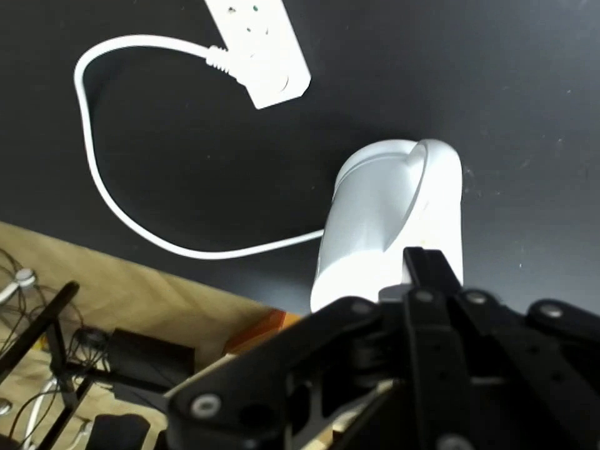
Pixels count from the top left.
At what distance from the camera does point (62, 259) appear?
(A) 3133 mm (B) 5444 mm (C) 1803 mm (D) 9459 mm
C

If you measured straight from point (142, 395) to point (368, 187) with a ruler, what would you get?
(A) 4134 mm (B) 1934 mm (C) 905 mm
B

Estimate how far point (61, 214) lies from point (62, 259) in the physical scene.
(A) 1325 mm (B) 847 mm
A

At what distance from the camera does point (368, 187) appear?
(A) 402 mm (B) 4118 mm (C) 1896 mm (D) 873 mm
A

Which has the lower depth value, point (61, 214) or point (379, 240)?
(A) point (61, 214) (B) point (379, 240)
B

